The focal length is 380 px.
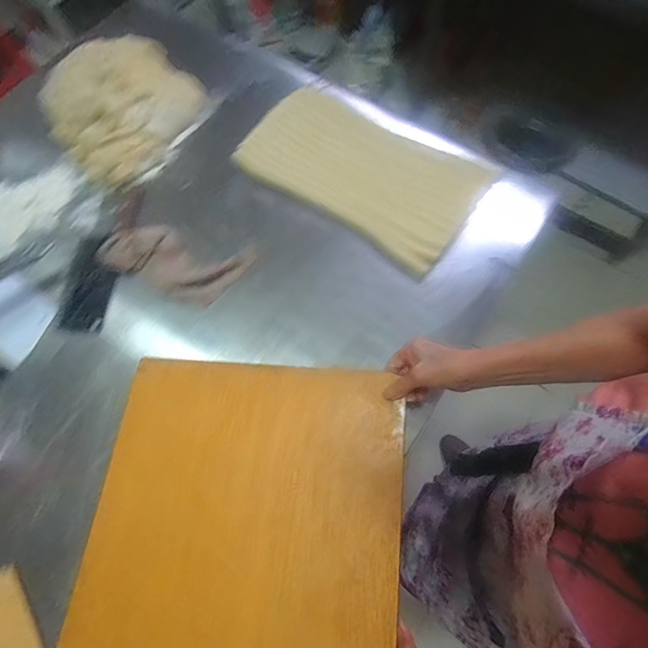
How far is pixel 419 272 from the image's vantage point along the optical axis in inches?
24.95

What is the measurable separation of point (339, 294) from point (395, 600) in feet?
1.384

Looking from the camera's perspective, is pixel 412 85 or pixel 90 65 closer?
pixel 90 65

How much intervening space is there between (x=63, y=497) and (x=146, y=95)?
71.4cm

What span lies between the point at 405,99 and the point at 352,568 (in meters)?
1.934

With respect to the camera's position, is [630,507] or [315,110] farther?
[315,110]

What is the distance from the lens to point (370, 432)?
1.617 feet

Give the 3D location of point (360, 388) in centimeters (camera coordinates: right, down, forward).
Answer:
(4.9, 8.7, 51.2)

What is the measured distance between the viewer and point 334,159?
2.357ft

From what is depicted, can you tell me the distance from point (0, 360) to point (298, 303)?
479 millimetres

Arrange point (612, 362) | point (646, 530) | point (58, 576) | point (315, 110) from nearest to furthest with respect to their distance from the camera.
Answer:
point (646, 530) < point (612, 362) < point (58, 576) < point (315, 110)

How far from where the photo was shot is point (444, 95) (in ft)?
5.621

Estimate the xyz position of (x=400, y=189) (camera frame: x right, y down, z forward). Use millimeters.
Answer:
(135, -238, 677)

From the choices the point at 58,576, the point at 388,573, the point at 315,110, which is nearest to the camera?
the point at 388,573

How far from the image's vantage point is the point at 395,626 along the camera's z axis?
1.399ft

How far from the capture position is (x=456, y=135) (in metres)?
1.782

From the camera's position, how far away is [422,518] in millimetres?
714

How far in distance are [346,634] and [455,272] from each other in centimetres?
51.9

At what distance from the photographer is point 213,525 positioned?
492 mm

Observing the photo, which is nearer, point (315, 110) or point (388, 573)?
point (388, 573)

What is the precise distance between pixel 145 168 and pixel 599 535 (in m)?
0.842

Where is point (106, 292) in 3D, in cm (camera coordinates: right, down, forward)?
(-37.1, -5.3, 65.1)

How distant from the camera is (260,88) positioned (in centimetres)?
121.6
